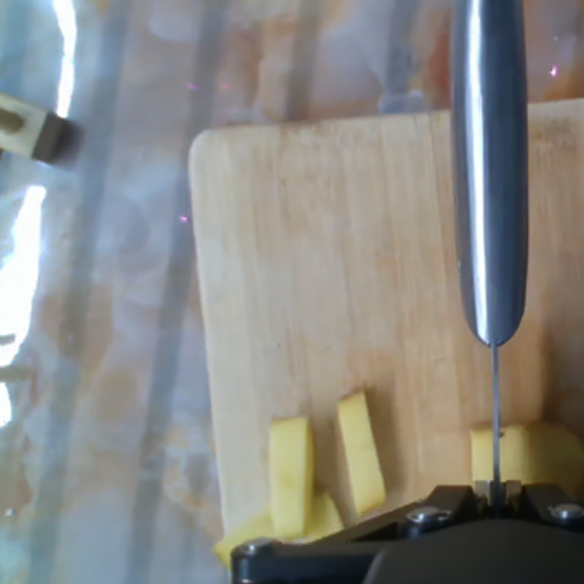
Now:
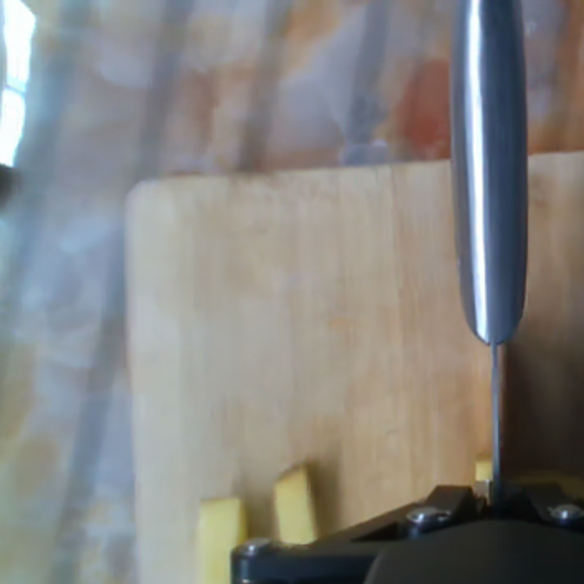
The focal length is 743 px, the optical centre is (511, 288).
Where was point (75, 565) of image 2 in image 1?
[151, 486]
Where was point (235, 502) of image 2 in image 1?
[302, 421]
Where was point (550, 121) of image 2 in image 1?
[577, 67]
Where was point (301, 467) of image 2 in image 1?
[360, 391]
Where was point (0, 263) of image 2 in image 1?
[73, 212]
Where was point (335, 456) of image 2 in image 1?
[390, 382]
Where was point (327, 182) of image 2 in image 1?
[371, 130]
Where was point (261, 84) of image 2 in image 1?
[306, 40]
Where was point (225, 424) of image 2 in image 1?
[285, 356]
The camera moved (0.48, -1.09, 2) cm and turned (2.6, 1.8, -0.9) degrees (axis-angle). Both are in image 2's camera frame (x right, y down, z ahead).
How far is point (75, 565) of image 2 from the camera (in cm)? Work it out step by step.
In image 1: (151, 486)
Lens distortion: small
Without the rotation = (151, 486) rotated by (-2.6, -1.8, 0.9) degrees = (113, 520)
Disparity in y = 520 - 565 = -45 px
Pixels from centre = 520 - 288 = 232 px
Depth = (focal length · move down - pixels from centre · move ahead) / disparity = (743 · (-1.09) - 232 · 2) / (-45) = (-809.87 - 464) / (-45) = -1273.87 / (-45) = 28.3 cm
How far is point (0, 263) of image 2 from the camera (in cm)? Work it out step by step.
In image 1: (73, 212)
Lens distortion: small
Without the rotation = (73, 212) rotated by (-2.6, -1.8, 0.9) degrees = (44, 238)
Disparity in x = 44 - 0 = 44 px
Pixels from centre = 44 - 511 = -467 px
Depth = (focal length · move right - pixels from centre · move ahead) / disparity = (743 · 0.48 - (-467) · 2) / 44 = (356.64 - (-934)) / 44 = 1290.64 / 44 = 29.3 cm
